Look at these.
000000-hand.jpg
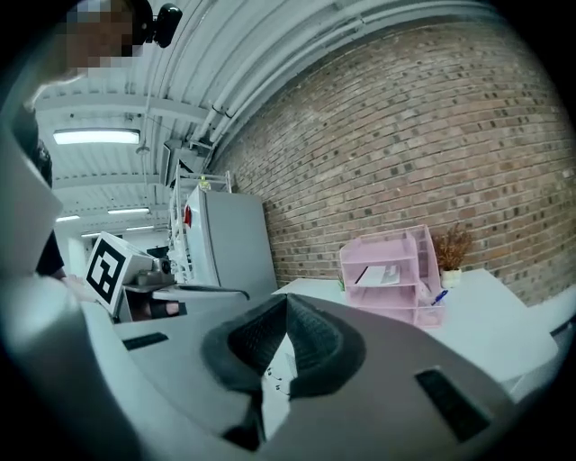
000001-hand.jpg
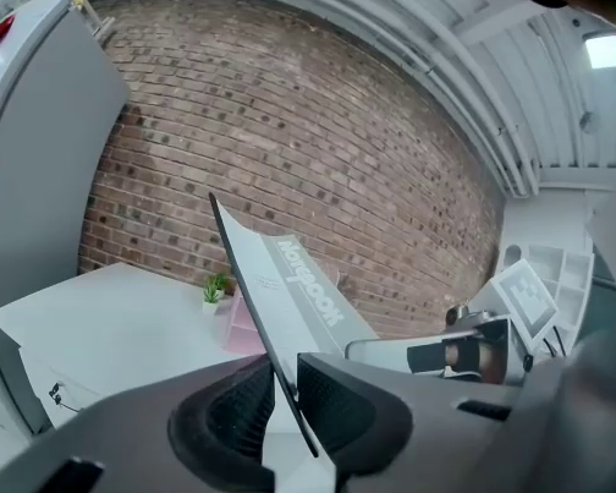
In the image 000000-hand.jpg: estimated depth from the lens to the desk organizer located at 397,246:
43.1 centimeters
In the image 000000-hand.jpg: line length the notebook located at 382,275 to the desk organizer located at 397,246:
13.7 centimeters
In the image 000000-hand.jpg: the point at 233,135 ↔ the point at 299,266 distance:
179.6 centimeters
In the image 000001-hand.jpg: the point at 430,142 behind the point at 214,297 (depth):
60.3 centimeters
